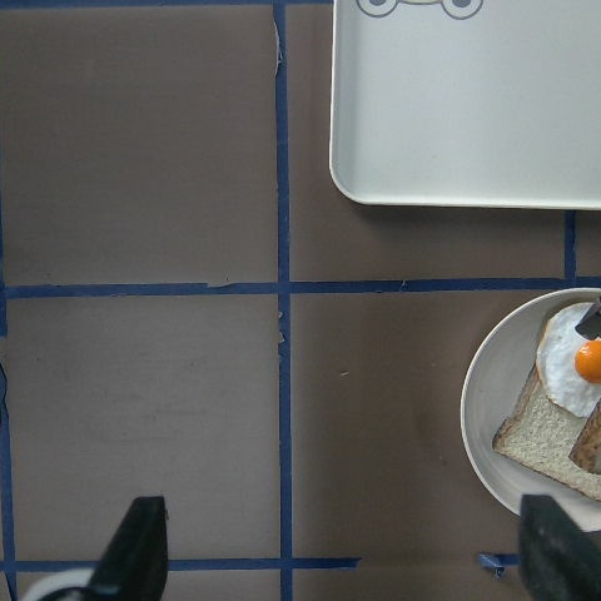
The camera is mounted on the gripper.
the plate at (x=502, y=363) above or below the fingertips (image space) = above
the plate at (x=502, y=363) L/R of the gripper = right
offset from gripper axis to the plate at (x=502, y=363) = right by 164mm, then down by 29mm
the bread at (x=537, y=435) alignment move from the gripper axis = right by 189mm, then down by 85mm
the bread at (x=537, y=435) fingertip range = 372mm
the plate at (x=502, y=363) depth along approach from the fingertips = 326mm
